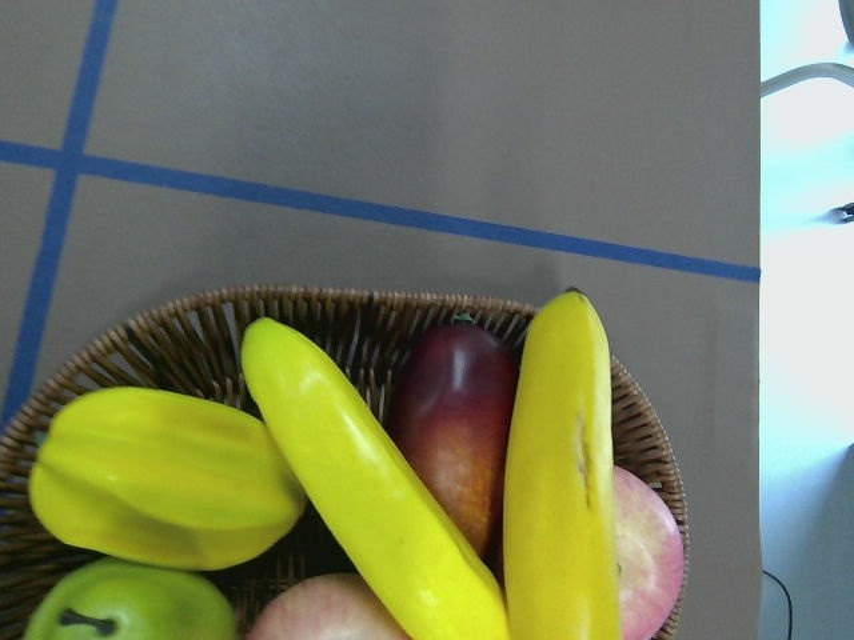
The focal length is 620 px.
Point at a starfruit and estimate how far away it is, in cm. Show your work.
Position in the image: (160, 474)
Edge pixels: (38, 452), (304, 508)
Size in pixels = √((304 − 38)² + (508 − 452)²) = 272 px
True size ≈ 9.0 cm
Distance = focal length × true size ÷ size in pixels = 620 × 9.0 ÷ 272 = 20.5 cm
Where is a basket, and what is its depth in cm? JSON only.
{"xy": [174, 335], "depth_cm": 24.9}
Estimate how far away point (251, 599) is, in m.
0.26
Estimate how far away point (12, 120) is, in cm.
27.5
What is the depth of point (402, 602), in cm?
18.1
